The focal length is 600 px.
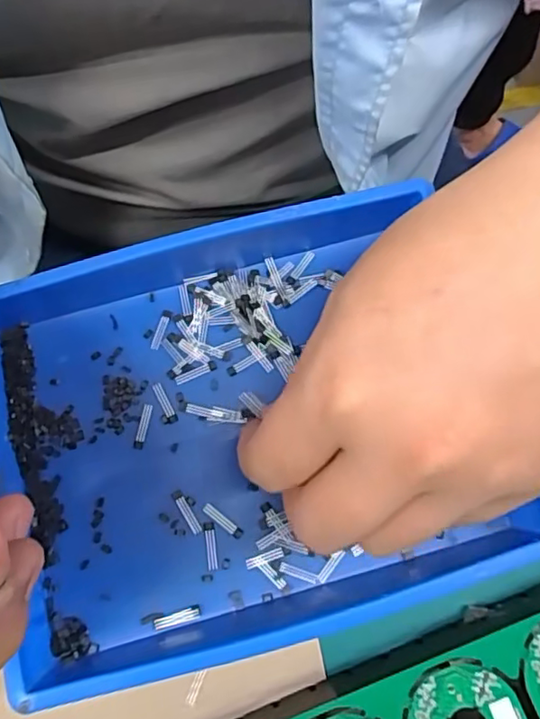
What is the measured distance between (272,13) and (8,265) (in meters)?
0.241

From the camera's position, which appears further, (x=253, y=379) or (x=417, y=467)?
(x=253, y=379)

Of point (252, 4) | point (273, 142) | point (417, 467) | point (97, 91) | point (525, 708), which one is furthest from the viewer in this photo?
point (273, 142)

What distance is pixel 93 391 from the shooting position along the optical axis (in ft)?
0.825

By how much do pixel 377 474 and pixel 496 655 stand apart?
0.093 metres

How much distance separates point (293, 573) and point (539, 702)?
91 millimetres

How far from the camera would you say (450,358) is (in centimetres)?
16.2

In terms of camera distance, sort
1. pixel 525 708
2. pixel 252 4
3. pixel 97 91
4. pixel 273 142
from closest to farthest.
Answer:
pixel 525 708
pixel 252 4
pixel 97 91
pixel 273 142

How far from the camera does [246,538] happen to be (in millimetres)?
242

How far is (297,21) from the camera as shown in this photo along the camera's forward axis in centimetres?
24.8

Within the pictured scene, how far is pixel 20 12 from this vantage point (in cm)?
22.6

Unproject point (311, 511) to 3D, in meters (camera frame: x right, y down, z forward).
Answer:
(0.013, 0.047, 0.189)

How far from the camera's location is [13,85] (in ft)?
0.859

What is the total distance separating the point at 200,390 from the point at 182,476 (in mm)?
36

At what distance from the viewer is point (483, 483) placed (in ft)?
0.557

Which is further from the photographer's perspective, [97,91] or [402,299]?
[97,91]

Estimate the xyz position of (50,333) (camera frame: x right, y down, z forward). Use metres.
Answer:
(-0.097, -0.012, 0.258)

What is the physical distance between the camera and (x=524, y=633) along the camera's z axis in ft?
0.704

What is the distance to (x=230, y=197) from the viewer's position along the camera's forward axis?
1.088ft

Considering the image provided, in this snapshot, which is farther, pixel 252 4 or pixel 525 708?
pixel 252 4

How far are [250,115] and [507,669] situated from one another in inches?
9.93

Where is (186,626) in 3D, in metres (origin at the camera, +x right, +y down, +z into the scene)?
(-0.033, 0.103, 0.234)

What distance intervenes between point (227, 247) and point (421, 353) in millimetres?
131
